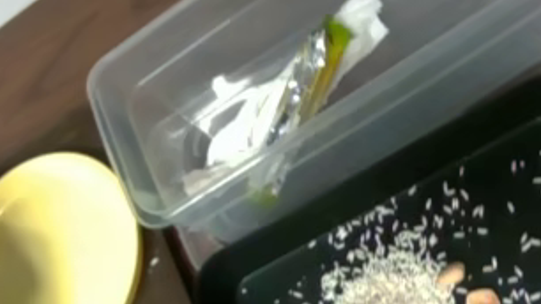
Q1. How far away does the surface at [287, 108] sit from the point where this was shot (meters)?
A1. 0.388

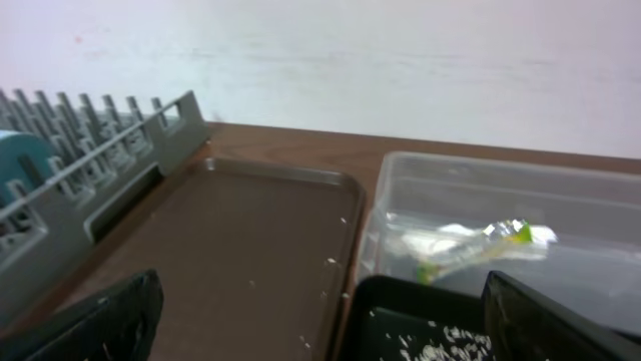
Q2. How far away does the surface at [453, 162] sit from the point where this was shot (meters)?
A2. 0.370

